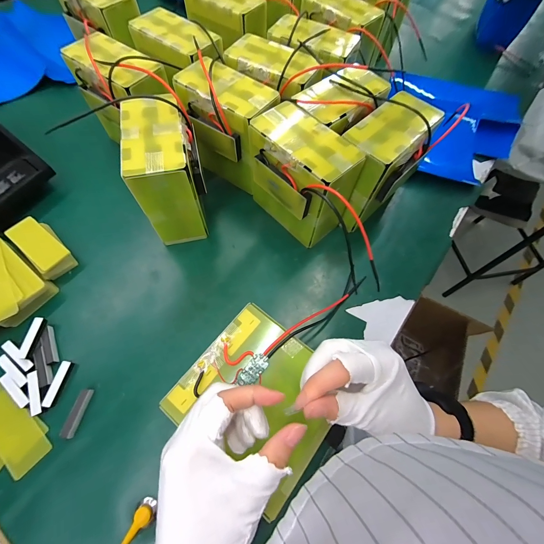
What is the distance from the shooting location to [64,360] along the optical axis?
335 millimetres

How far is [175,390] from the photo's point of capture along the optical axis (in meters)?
0.264

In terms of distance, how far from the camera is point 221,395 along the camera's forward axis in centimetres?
19.1

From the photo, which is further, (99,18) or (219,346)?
(99,18)

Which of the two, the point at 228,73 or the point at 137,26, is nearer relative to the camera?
the point at 228,73

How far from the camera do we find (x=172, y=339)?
1.202 feet

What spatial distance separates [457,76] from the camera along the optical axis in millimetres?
746

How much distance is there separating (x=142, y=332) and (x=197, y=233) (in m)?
0.162

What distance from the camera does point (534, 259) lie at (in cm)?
122.0

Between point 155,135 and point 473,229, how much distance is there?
1.577 metres

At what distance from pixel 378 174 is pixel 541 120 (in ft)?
2.204

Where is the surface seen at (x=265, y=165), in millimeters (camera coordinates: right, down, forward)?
(-9, -141, 348)

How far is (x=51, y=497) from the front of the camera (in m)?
0.285

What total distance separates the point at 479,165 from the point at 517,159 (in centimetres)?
30.8

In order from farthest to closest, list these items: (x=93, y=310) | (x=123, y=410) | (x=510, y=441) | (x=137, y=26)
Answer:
(x=137, y=26) → (x=93, y=310) → (x=123, y=410) → (x=510, y=441)

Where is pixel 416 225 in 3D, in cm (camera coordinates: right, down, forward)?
(25.1, -8.1, 45.7)

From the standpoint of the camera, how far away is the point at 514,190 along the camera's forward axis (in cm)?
103.1

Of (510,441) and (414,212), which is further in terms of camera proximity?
(414,212)

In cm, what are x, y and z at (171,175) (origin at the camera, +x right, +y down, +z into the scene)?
(-11.6, -11.1, 30.1)

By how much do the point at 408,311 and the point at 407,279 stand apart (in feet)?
0.172

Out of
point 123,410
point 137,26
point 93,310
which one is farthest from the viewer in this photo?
point 137,26

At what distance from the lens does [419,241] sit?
0.436m

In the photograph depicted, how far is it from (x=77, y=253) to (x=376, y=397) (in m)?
0.451
